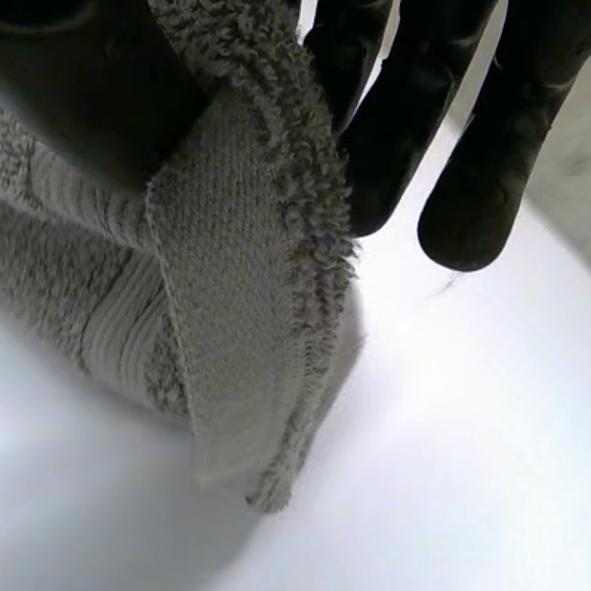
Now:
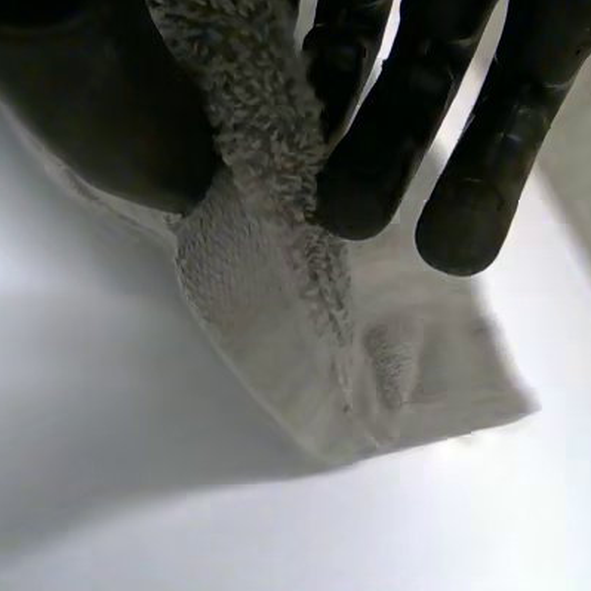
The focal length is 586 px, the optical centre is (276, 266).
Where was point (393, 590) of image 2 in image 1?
[434, 458]
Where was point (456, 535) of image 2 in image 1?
[468, 416]
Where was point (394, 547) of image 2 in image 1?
[427, 431]
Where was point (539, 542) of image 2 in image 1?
[529, 409]
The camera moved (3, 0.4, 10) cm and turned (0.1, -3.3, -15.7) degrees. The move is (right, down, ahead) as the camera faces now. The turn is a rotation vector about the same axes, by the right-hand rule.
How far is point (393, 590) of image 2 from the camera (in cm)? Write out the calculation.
Same point in image 1: (434, 458)
Lens distortion: small
With the camera's turn undone = (434, 458) rotated by (-0.1, 3.3, 15.7) degrees = (411, 503)
Shift in y = 503 - 590 = -87 px
Pixels from centre = 503 - 266 = 237 px
Depth = (focal length * move down - pixels from centre * move ahead) / shift = (586 * 0.4 - 237 * 10) / (-87) = (234.4 - 2370) / (-87) = -2135.6 / (-87) = 24.5 cm
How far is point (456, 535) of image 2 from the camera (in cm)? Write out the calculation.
Same point in image 1: (468, 416)
Lens distortion: small
With the camera's turn undone = (468, 416) rotated by (-0.1, 3.3, 15.7) degrees = (457, 472)
Shift in y = 472 - 535 = -63 px
Pixels from centre = 472 - 266 = 206 px
Depth = (focal length * move down - pixels from centre * move ahead) / shift = (586 * 0.4 - 206 * 10) / (-63) = (234.4 - 2060) / (-63) = -1825.6 / (-63) = 29.0 cm
